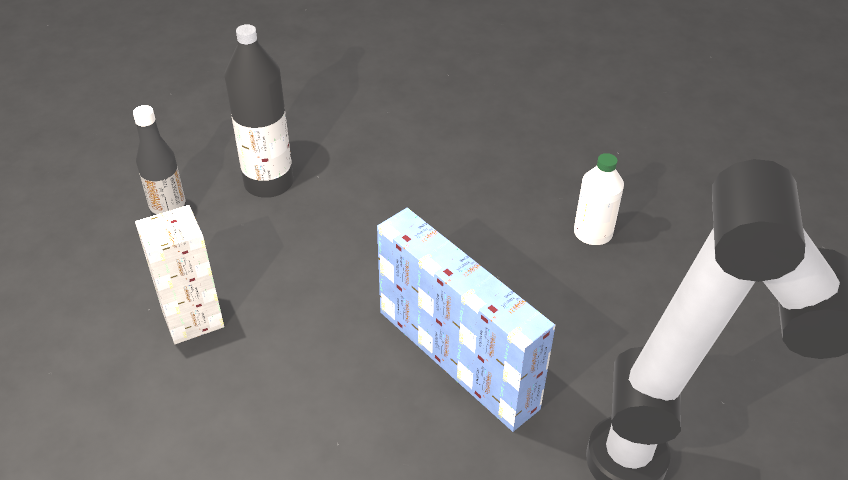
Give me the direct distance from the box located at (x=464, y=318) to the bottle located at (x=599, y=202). About 0.37 m.
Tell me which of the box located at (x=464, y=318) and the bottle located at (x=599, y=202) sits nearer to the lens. That's the box.
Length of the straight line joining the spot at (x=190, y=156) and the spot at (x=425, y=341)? About 0.62 m.
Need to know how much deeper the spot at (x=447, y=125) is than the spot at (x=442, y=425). Looks like 0.46 m.
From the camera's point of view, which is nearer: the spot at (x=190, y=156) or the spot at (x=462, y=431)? Should be the spot at (x=462, y=431).
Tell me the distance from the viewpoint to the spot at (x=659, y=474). Roughly 1.20 m from the viewpoint.
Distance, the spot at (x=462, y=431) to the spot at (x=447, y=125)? Just about 0.67 m.
